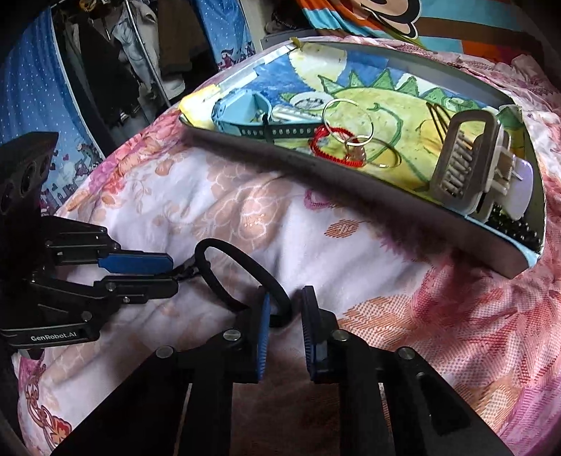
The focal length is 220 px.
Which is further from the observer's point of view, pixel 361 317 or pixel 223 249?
pixel 223 249

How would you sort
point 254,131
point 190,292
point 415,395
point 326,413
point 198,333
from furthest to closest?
point 254,131, point 190,292, point 198,333, point 326,413, point 415,395

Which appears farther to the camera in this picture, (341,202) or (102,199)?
(102,199)

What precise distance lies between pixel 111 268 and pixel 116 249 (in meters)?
0.015

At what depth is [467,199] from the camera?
0.262 feet

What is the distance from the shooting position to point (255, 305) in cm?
10.0

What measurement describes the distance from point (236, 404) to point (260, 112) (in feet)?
0.828

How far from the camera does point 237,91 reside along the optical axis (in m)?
0.188

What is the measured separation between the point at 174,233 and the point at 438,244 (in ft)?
0.606

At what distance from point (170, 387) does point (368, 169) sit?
16.7 centimetres

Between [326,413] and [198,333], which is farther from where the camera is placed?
[198,333]

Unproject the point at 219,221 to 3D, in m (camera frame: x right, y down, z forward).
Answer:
(-0.043, -0.005, 0.149)

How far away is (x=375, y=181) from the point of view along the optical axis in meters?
0.108

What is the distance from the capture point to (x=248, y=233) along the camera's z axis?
0.476 ft

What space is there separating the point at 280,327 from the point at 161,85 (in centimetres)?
109.4

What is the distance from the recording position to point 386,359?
64 mm

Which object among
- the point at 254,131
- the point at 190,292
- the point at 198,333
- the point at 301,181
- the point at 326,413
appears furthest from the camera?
the point at 254,131

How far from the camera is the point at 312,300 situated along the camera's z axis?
4.01 inches

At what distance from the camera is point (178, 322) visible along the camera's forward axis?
11.2 cm

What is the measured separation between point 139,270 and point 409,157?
0.711ft

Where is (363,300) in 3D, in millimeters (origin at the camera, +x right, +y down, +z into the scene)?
(46, 40, 111)

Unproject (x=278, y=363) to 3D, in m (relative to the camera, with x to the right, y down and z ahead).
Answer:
(-0.001, 0.069, 0.097)

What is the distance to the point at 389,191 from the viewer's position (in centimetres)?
10.7
